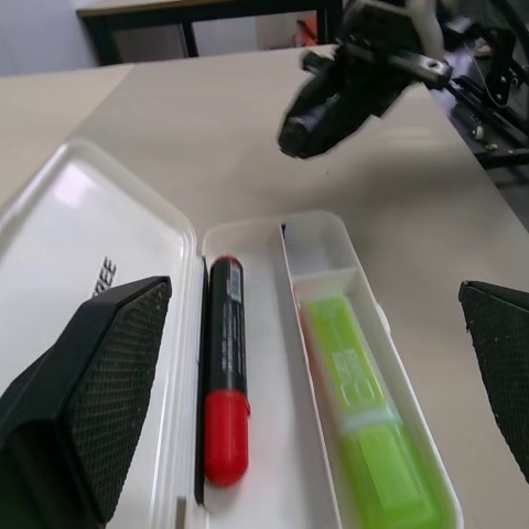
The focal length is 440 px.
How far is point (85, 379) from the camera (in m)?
0.062
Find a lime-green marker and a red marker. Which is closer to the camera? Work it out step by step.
Lime-green marker: at (391, 487), depth ≈ 14.4 cm
Red marker: at (227, 410), depth ≈ 17.2 cm
Depths: 14.4 < 17.2
Closer: lime-green marker
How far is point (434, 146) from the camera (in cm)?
36.8
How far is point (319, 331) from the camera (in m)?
0.205
